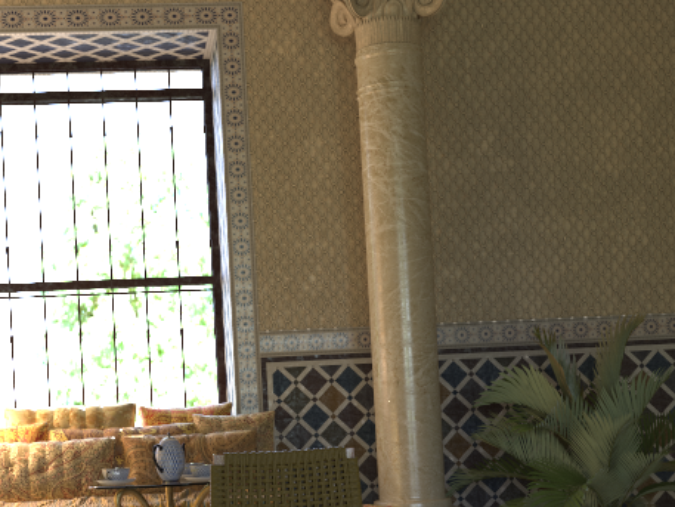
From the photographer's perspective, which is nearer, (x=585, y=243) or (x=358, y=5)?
(x=358, y=5)

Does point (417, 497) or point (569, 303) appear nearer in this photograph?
point (417, 497)

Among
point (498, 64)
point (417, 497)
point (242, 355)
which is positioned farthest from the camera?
point (498, 64)

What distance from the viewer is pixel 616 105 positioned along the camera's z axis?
504 inches

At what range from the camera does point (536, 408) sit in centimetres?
1119

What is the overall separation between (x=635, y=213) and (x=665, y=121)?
0.92 metres

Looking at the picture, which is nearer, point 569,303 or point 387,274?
point 387,274

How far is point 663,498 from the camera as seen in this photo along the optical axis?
1238cm

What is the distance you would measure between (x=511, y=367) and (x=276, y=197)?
8.85 feet

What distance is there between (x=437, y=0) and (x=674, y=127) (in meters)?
2.83

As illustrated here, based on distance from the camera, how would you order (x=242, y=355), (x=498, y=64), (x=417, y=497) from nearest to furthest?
(x=417, y=497) < (x=242, y=355) < (x=498, y=64)

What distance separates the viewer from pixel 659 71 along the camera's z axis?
12.9 metres

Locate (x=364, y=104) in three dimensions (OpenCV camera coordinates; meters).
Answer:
(0.22, -1.28, 11.63)

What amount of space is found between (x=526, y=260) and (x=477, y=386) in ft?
4.16

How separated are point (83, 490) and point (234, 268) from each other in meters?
2.52

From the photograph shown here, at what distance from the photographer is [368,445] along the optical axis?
12.0 meters

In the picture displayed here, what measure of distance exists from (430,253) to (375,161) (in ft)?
3.02

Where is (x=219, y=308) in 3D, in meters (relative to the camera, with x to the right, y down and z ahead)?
(-1.16, 0.54, 12.88)

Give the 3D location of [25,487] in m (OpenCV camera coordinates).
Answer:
(-2.60, 1.94, 10.66)

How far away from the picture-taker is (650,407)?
12471mm

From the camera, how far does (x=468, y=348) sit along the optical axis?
40.2 ft

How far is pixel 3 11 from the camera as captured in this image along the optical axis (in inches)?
471

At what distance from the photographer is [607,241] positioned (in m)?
12.6
